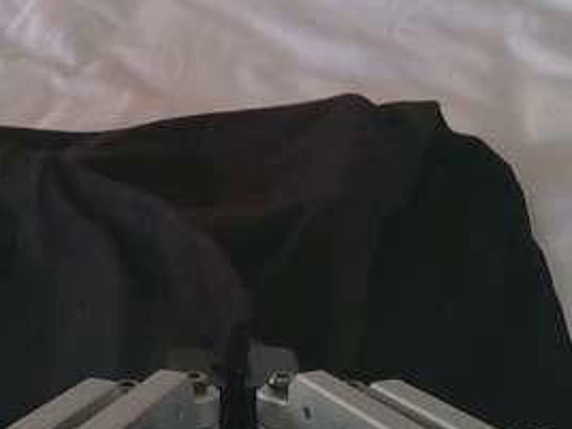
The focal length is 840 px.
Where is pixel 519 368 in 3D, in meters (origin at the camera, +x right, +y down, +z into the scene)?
(0.074, 0.049, 0.282)

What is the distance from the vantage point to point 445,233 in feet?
1.10

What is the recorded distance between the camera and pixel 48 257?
314 mm

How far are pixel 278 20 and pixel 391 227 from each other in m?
0.31

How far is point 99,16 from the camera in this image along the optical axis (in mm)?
670

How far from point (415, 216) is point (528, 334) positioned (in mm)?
67

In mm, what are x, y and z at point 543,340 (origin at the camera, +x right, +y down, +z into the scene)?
(86, 42, 295)

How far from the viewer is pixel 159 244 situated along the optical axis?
0.31 m

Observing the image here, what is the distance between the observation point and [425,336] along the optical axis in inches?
11.28

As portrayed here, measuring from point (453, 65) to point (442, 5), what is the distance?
0.281 feet

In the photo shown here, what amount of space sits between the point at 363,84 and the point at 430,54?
0.162 feet

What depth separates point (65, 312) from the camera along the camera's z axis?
0.29 m

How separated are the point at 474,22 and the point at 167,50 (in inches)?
8.38

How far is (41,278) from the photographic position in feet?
1.01

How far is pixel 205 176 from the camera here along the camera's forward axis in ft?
1.22

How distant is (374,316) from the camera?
0.956ft

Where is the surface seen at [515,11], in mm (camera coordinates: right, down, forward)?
(147, -132, 553)
